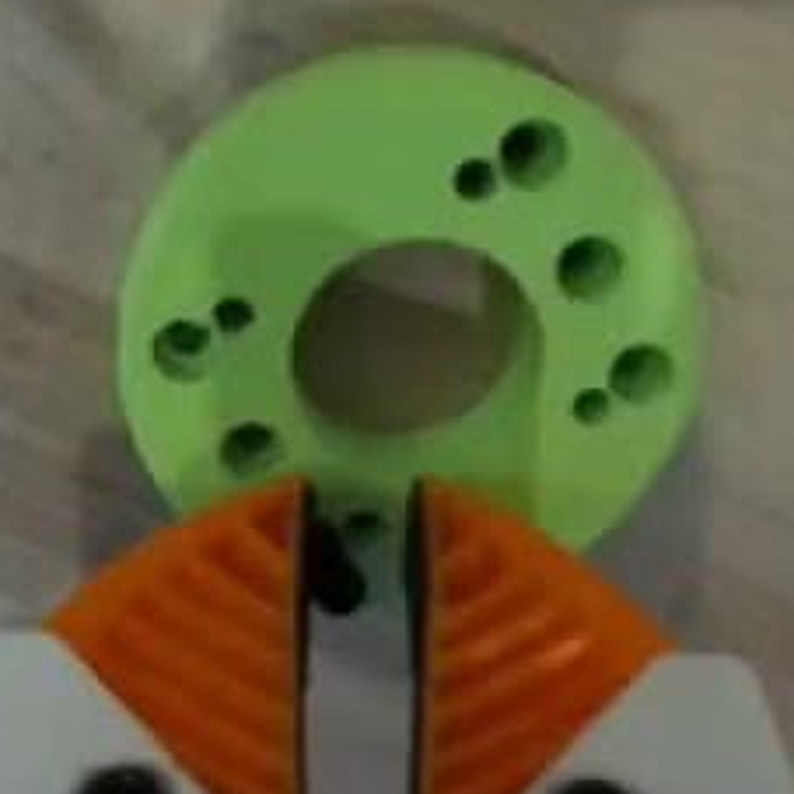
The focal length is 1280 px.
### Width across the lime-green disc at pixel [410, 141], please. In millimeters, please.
89 mm.

